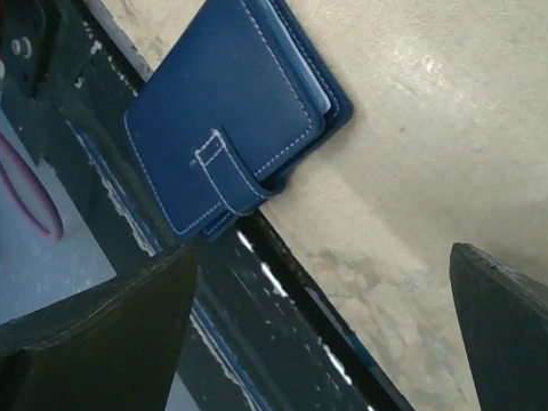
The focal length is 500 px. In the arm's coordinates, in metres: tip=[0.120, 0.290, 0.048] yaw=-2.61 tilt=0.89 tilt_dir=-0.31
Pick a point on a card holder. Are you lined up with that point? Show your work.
Card holder: pixel (241, 104)
Where the gripper would land, going straight down: (394, 225)
Offset right in the image ≈ -0.056 m
Offset up in the image ≈ 0.042 m
Image right, in the arm's axes = (cos(yaw), sin(yaw)) = (cos(-2.61), sin(-2.61)) = (-0.862, -0.507)
Image up, in the arm's axes = (-sin(yaw), cos(yaw)) = (0.507, -0.862)
Move = offset right · image right + offset up · image up = -0.056 · (-0.862, -0.507) + 0.042 · (0.507, -0.862) = (0.070, -0.008) m
Goal = tip + move = (0.120, 0.290) + (0.070, -0.008) = (0.190, 0.282) m
Length of the move = √(0.070² + (-0.008)²) = 0.070 m
Lined up (within 0.02 m)? 0.070 ≥ 0.02, so no
